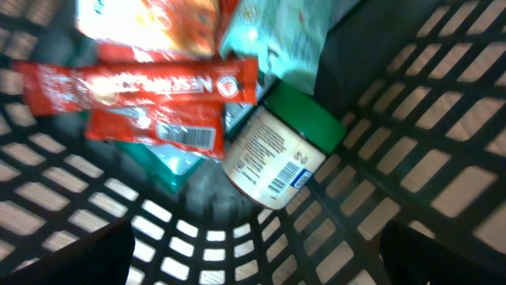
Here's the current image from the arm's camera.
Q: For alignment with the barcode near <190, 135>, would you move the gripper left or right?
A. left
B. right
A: A
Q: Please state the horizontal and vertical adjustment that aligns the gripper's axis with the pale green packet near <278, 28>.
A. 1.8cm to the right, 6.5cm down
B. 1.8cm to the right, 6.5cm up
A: B
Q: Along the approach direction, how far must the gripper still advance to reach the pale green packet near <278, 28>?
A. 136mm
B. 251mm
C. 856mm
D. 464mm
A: A
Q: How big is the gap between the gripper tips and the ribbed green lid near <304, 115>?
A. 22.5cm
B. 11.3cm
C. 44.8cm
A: B
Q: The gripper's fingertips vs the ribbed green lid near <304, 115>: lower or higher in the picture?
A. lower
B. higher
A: A
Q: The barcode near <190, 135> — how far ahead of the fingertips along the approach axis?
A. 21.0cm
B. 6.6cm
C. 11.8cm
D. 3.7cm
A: C
